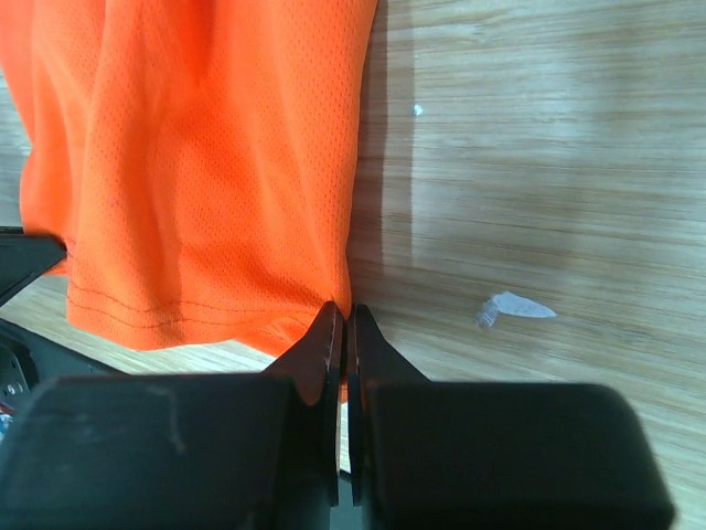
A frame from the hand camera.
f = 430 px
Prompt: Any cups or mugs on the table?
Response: No, none visible.

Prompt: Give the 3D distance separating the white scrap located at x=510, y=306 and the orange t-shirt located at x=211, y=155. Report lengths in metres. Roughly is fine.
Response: about 0.11 meters

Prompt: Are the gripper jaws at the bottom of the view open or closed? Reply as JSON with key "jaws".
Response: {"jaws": "closed"}

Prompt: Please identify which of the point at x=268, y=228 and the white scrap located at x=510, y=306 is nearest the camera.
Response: the white scrap located at x=510, y=306

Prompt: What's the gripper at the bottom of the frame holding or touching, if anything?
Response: It's pinching the edge of the orange mesh fabric.

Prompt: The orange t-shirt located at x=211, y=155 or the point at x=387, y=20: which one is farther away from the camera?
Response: the orange t-shirt located at x=211, y=155

